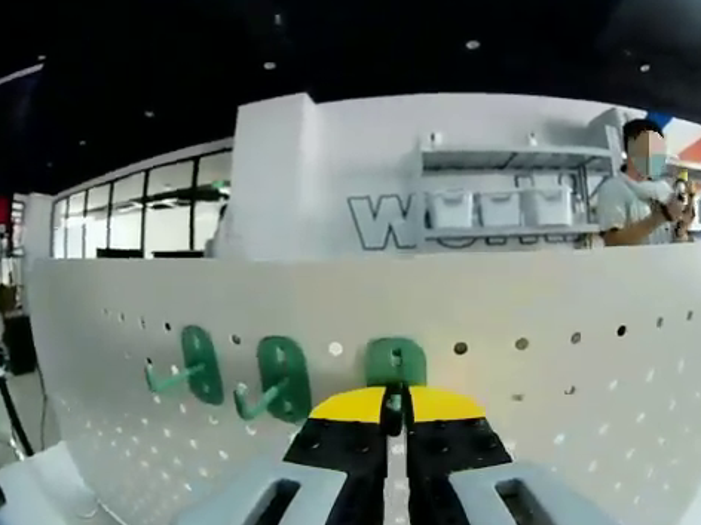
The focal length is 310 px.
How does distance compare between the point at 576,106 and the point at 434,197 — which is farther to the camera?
the point at 576,106

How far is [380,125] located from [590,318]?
2797 mm

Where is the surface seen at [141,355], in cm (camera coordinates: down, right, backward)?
(6.1, -13.7, -16.5)

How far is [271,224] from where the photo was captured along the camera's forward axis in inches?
102.03

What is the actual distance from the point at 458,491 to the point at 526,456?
0.320 feet

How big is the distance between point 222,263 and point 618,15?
8.679 feet

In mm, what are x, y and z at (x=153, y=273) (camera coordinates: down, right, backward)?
(8, -115, -158)

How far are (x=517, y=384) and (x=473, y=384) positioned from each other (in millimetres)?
19

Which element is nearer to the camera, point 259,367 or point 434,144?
point 259,367

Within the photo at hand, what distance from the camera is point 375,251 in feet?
8.666

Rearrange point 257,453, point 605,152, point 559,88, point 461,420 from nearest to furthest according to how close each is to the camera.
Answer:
point 461,420 < point 257,453 < point 605,152 < point 559,88

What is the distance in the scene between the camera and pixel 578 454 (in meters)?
0.105

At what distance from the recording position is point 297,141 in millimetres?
2542

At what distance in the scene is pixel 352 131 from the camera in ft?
8.761

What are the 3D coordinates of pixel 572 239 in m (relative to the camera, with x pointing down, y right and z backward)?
(-0.171, 1.888, -2.210)

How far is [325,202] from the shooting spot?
273.8 cm

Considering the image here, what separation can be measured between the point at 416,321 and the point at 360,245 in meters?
2.557

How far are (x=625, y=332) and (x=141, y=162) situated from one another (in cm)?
525.3

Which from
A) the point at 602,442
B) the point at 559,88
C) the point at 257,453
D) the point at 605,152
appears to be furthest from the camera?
the point at 559,88

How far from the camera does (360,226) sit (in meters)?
2.671

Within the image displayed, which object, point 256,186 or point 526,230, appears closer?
point 526,230

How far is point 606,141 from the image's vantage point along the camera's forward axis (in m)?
1.782

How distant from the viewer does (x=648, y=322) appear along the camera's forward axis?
9.6cm
